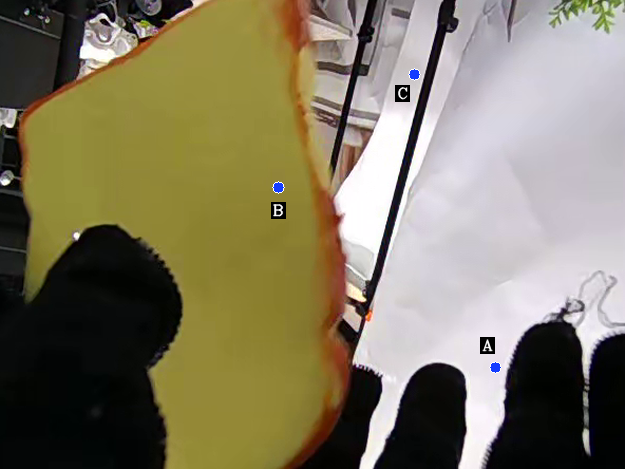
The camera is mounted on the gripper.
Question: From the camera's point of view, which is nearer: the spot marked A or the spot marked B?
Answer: spot marked B

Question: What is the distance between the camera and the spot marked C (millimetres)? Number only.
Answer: 1139

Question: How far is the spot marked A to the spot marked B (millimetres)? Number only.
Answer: 795

